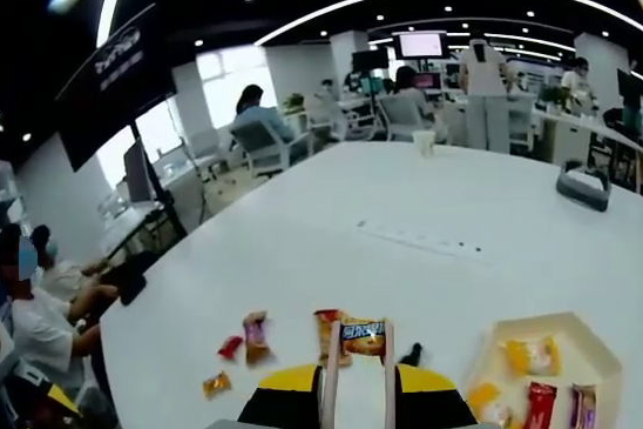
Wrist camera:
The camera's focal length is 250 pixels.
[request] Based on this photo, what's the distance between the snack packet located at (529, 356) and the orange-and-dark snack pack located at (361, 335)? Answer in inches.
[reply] Roughly 8.3 inches in a straight line.
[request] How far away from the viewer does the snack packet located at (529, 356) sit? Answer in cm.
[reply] Roughly 20.2 centimetres.
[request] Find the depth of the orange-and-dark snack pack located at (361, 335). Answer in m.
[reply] It's roughly 0.124 metres from the lens.
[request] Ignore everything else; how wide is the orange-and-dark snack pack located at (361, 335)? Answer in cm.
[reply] Something like 2.3 centimetres.
